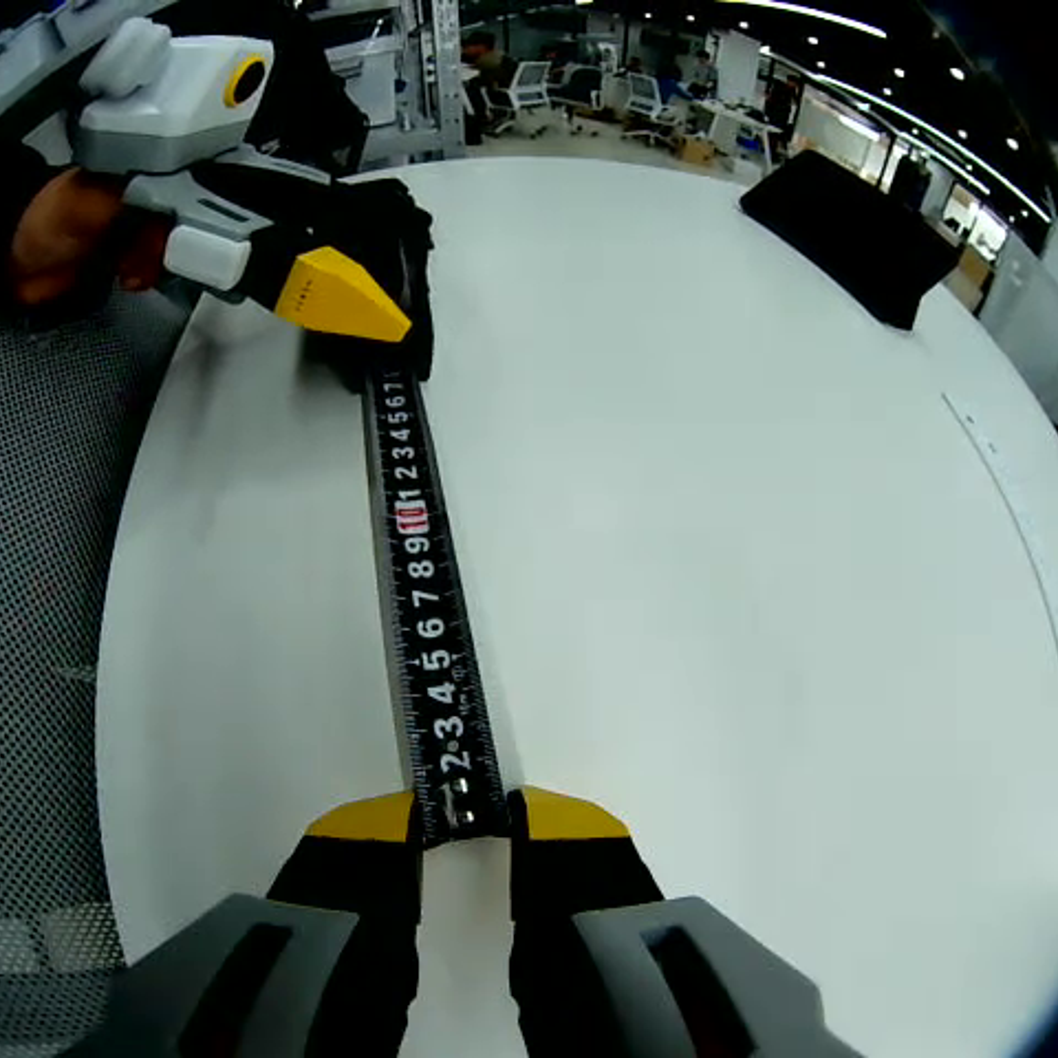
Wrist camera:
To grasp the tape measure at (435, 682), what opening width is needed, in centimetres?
2.1
